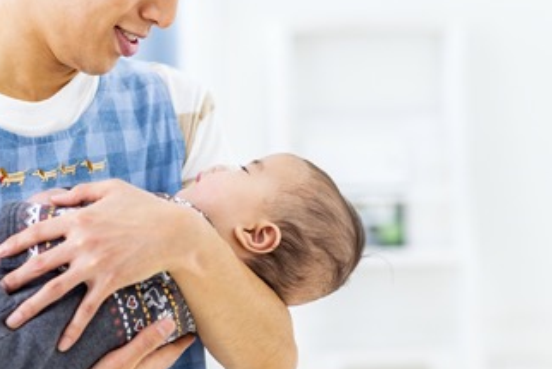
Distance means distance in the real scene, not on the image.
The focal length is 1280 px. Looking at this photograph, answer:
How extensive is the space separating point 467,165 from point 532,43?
434mm

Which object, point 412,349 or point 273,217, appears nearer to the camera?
point 273,217

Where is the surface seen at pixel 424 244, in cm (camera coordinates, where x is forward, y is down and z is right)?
(360, 17, 41)

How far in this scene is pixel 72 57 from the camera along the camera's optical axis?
145 centimetres

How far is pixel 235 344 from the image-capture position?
57.1 inches

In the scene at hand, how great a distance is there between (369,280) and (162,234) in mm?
2255

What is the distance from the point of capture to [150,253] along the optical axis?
135cm

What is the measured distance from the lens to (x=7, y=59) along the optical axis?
1489 mm

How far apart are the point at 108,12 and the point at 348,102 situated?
7.19 ft

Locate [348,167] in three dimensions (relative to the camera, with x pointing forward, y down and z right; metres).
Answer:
(3.51, -0.05, 0.20)

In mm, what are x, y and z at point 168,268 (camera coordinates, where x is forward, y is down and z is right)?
(1369, 90, -114)

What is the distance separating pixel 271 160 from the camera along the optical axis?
1.64 m

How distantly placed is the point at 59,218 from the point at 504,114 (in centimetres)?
250

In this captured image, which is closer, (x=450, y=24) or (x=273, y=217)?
(x=273, y=217)

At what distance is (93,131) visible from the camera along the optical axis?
5.01 ft

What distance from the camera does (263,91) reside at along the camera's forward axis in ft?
11.6

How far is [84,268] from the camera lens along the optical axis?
133cm

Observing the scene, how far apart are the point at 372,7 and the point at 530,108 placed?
53 centimetres

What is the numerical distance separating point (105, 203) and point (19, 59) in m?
0.25

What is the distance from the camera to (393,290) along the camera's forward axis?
359 centimetres

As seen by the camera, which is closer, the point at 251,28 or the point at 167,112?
the point at 167,112
